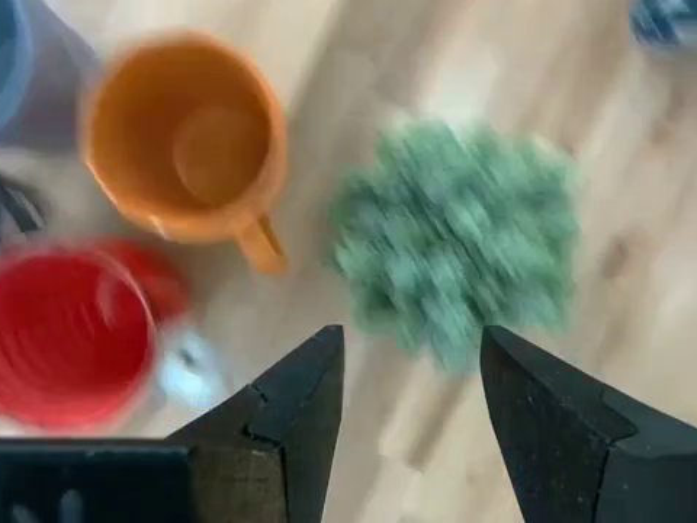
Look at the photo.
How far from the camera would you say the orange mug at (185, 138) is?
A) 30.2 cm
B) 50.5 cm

A

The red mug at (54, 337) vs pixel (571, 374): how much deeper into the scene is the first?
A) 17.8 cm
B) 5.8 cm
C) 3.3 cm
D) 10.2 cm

A

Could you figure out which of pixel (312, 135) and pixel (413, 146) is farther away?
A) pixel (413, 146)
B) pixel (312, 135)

B

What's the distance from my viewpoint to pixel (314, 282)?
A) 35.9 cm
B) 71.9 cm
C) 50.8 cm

A

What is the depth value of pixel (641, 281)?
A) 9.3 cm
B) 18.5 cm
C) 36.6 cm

C

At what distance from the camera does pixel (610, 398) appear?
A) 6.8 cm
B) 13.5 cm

A

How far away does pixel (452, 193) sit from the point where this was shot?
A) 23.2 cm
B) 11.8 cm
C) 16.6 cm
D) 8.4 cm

A

